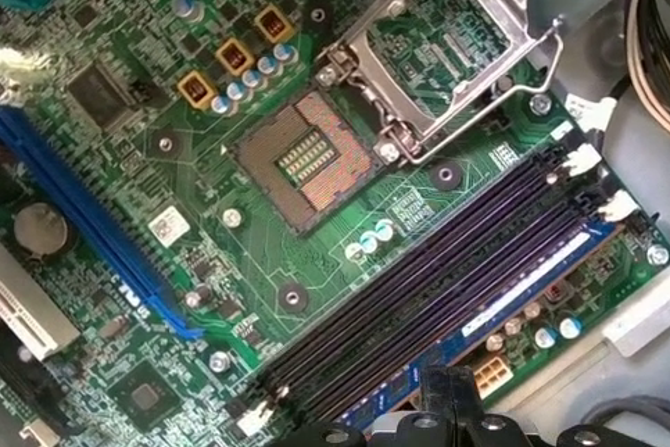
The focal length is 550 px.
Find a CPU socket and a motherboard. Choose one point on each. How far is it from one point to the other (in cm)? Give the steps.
CPU socket: pixel (304, 160), depth ~ 20.6 cm
Motherboard: pixel (422, 201), depth ~ 20.7 cm
Gap in the image plane ~ 4.7 cm
Depth gap = 20.7 - 20.6 = 0.1 cm
Distance = sqrt(gap in the image plane**2 + depth gap**2) = sqrt(4.7**2 + 0.1**2) = 4.7 cm
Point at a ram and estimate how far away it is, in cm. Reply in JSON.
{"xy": [533, 286], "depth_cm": 18.1}
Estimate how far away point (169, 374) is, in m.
0.21
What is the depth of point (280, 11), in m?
0.20
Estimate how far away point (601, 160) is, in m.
0.20
